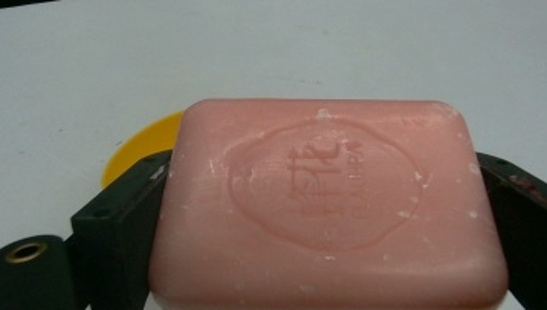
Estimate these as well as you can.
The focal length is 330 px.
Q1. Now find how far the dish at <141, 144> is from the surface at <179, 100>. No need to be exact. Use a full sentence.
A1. The estimated distance from the dish at <141, 144> to the surface at <179, 100> is 4 inches.

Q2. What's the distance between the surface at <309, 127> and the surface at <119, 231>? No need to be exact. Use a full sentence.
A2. The real-world distance between the surface at <309, 127> and the surface at <119, 231> is approximately 2 inches.

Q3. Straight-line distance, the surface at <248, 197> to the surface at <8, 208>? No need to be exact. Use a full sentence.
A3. As the crow flies, the surface at <248, 197> to the surface at <8, 208> is 8 inches.

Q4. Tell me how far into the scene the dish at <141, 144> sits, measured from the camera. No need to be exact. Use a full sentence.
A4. From the look of it, the dish at <141, 144> is 7 inches from the camera.

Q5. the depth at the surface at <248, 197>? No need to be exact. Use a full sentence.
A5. From the lens, the surface at <248, 197> is about 3 inches away.

